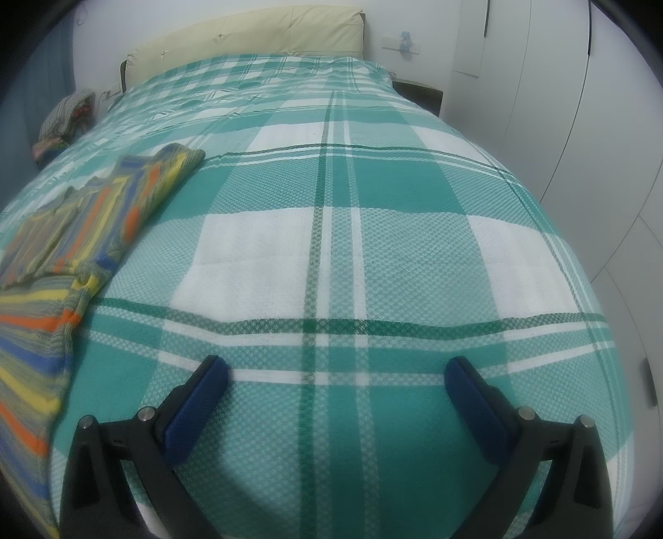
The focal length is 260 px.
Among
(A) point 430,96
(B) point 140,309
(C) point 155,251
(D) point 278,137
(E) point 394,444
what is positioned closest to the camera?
(E) point 394,444

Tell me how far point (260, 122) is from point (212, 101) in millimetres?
536

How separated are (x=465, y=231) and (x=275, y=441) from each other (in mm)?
148

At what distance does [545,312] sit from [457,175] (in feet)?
0.437

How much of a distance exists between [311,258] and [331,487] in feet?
0.332

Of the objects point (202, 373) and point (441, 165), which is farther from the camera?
point (441, 165)

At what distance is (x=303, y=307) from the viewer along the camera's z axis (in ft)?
0.350

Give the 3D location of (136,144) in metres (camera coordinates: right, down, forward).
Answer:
(-0.333, -0.232, 0.284)

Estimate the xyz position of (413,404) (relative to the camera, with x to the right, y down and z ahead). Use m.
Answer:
(0.029, 0.045, 0.082)

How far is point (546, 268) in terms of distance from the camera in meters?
0.125

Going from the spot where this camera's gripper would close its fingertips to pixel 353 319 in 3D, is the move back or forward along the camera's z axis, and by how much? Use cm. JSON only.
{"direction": "back", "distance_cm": 2.6}

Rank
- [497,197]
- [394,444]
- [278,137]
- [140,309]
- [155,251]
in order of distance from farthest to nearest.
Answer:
[278,137]
[497,197]
[155,251]
[140,309]
[394,444]

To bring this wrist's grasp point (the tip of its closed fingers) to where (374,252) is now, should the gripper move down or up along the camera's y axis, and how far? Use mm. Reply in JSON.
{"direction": "up", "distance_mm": 51}

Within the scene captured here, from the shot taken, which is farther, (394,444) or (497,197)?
(497,197)

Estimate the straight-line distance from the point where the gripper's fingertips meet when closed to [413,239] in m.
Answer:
0.074

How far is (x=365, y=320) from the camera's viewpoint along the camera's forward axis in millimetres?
103

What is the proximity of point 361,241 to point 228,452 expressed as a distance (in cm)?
11.4

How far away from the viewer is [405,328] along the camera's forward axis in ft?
0.330

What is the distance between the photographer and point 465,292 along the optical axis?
0.364 ft

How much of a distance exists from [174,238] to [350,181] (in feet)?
0.414

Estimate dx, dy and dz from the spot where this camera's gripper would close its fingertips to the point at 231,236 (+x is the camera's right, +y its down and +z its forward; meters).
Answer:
(-0.060, -0.063, 0.007)

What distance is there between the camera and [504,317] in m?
0.102

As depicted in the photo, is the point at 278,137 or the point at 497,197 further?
the point at 278,137

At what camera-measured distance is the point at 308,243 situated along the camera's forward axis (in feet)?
0.429

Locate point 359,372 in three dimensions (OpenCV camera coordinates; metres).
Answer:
(0.010, 0.034, 0.090)

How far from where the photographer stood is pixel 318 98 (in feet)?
1.206

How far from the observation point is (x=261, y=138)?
0.752 ft
